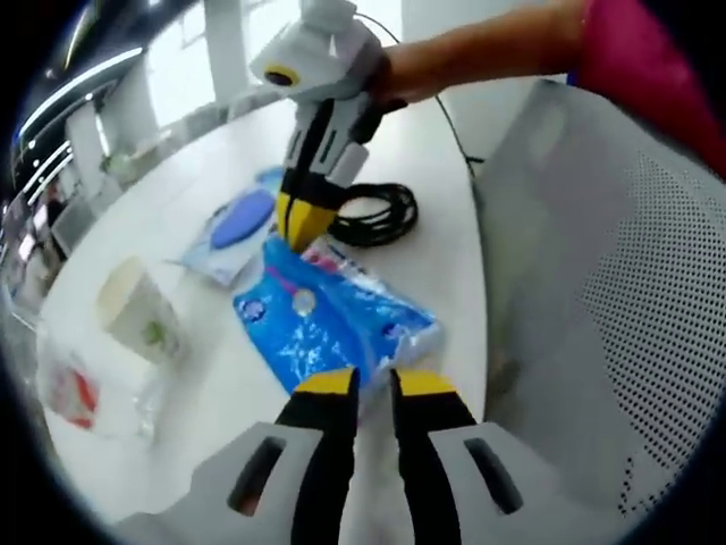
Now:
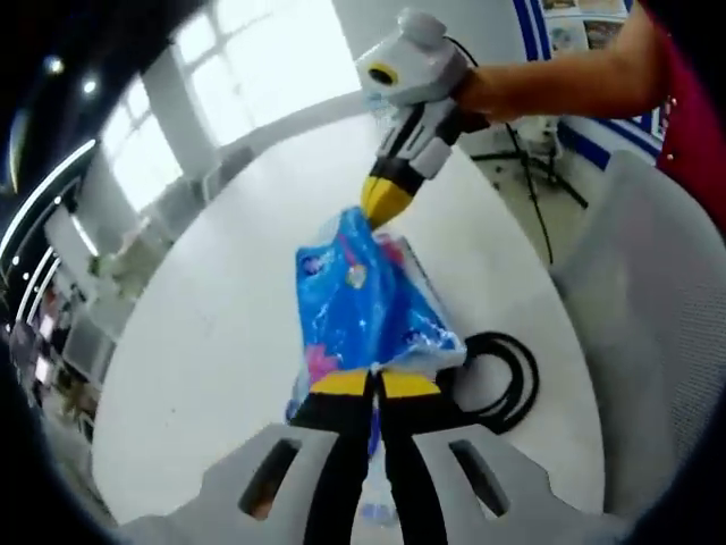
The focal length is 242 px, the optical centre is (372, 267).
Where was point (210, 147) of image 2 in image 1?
[248, 81]
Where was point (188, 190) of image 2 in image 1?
[217, 115]
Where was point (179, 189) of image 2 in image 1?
[208, 112]
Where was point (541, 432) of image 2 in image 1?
[407, 260]
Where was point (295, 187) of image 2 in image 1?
hidden
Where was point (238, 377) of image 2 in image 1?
[199, 200]
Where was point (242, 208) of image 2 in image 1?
[257, 123]
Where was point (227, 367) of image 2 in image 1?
[194, 196]
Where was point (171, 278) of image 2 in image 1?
[178, 161]
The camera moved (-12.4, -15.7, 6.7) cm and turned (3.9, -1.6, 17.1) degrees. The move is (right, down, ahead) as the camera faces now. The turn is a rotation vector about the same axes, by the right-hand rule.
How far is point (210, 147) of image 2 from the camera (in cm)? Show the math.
Match in image 1: (248, 81)
Lens distortion: too large to triangulate
Depth ≈ 198.9 cm
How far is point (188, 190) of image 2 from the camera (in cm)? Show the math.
Match in image 1: (217, 115)
Lens distortion: too large to triangulate
Depth ≈ 181.6 cm
